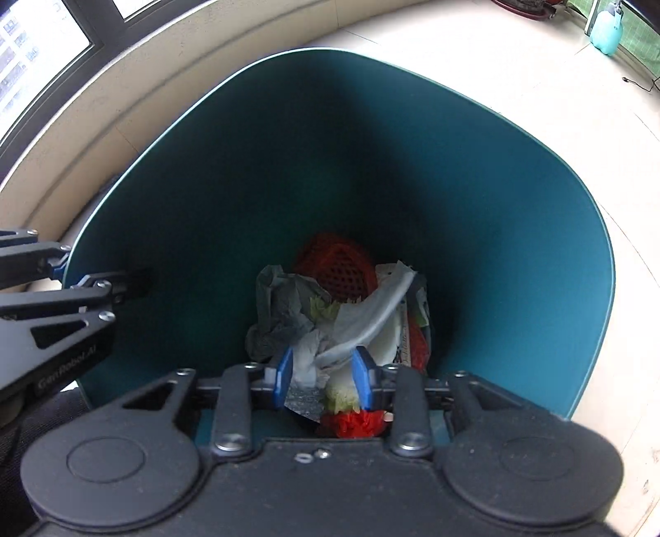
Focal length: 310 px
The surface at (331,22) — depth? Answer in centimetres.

About 58.7 cm

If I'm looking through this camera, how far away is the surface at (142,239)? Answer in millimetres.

About 168 mm

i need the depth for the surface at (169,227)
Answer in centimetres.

About 18.1 cm

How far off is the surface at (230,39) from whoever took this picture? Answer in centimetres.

About 47.7 cm

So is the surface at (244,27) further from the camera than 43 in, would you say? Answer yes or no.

No

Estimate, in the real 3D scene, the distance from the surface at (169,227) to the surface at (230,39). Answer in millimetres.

About 574 mm

